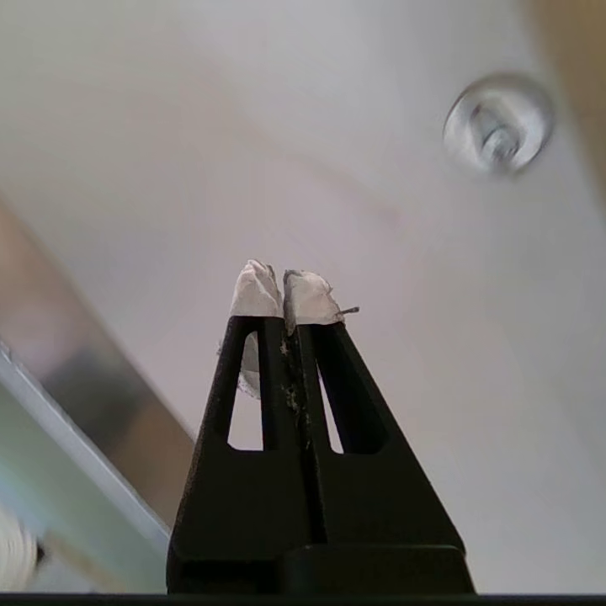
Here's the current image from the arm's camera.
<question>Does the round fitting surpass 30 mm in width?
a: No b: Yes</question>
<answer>b</answer>
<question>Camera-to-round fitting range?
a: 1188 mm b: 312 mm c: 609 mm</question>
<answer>b</answer>
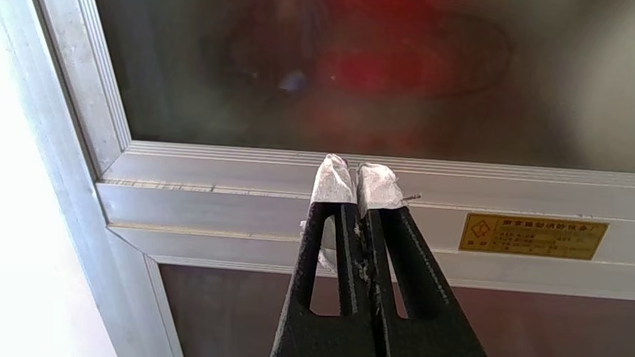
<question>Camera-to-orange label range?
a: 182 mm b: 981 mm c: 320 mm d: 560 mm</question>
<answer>c</answer>
